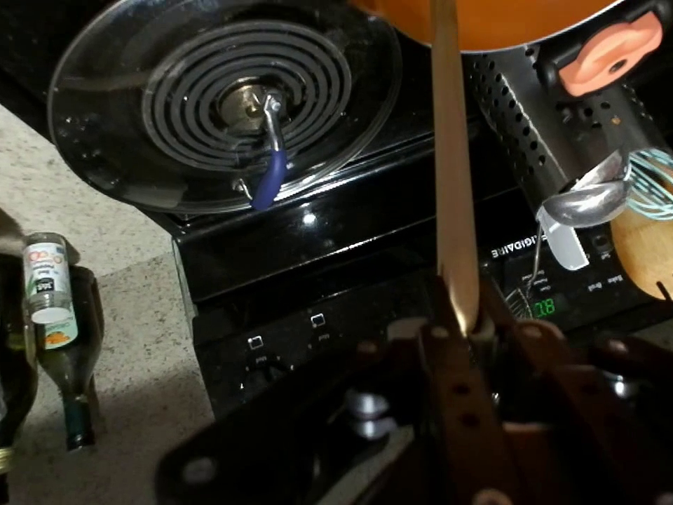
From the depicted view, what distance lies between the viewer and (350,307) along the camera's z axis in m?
0.56

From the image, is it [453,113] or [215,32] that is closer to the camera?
[453,113]

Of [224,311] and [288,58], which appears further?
[224,311]

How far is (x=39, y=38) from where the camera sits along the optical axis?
14.05 inches

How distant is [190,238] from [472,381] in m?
0.57

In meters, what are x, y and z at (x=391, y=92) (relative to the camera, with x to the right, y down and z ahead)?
(0.055, -0.158, 0.509)

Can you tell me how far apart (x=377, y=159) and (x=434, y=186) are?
7.5cm

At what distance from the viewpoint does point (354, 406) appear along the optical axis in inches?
4.60

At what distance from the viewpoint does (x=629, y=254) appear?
0.40m

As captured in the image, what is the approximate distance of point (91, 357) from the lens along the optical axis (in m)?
0.71

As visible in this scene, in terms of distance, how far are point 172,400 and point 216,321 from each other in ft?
0.57

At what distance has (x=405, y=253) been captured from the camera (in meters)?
0.60

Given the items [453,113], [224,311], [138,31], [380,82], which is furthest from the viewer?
[224,311]

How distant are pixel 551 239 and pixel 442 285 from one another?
1.049ft

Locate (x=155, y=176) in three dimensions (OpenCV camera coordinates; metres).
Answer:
(-0.178, -0.075, 0.517)

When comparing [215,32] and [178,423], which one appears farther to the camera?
[178,423]

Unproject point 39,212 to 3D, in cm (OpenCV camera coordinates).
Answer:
(-33.5, -4.6, 60.0)

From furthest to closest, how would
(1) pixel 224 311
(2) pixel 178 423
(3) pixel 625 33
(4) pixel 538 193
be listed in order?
(2) pixel 178 423
(1) pixel 224 311
(4) pixel 538 193
(3) pixel 625 33

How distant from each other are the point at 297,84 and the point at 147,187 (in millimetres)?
190

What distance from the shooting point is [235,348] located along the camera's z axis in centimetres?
56.3

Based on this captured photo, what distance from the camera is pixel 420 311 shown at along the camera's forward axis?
0.55 m

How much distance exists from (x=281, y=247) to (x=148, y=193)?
163 mm

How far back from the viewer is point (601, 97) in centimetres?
40.1
